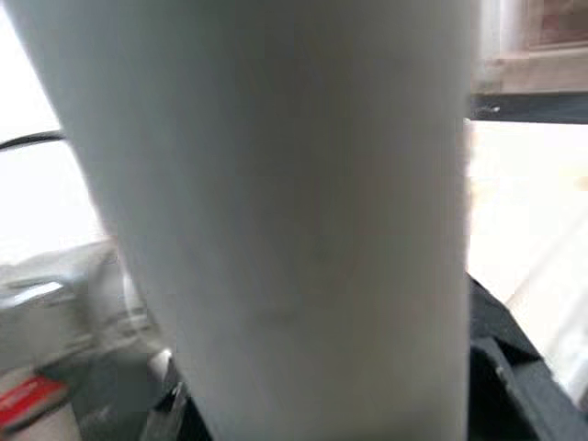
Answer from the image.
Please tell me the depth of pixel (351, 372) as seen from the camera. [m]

0.057 m

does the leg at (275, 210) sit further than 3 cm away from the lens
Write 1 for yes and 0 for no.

1

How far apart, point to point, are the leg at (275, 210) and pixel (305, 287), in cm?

1.2 cm

